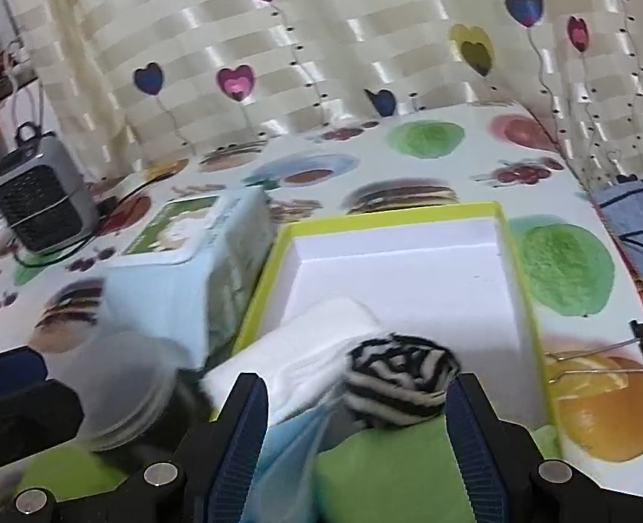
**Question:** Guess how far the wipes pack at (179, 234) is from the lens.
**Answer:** Approximately 0.288 m.

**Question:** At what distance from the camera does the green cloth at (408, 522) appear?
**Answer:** Approximately 0.133 m.

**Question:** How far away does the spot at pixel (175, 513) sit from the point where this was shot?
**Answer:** Approximately 0.072 m.

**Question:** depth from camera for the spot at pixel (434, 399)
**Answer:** Approximately 0.177 m.

